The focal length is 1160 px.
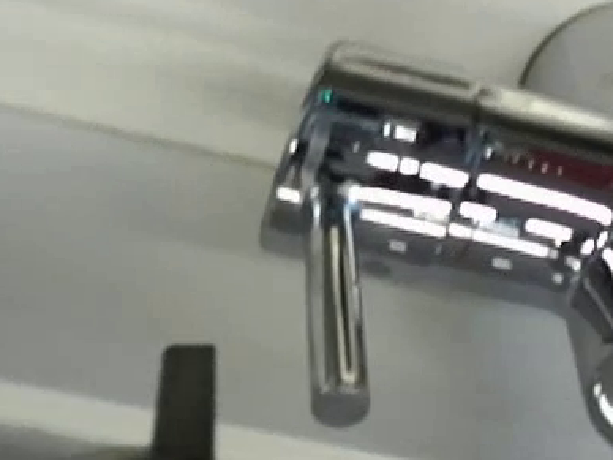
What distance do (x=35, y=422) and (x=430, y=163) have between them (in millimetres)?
104

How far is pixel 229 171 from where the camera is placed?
33.3cm

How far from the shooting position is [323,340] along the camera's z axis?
209mm

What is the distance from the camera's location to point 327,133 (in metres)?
0.247

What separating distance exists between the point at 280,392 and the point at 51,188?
0.085 meters

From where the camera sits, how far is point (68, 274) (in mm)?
283

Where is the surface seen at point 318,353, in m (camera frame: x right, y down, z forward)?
(0.002, 0.022, 0.207)

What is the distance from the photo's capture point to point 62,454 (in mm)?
257

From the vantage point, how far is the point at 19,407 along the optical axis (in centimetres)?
25.4

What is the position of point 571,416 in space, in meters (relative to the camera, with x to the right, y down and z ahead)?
(0.066, 0.047, 0.296)

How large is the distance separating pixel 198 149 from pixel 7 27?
0.208 feet

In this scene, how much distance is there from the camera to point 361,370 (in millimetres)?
203

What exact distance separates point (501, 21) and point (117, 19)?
0.331ft

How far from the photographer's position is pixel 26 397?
254mm

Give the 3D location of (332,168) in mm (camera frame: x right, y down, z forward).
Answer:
(5, -13, 248)

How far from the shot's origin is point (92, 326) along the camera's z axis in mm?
273
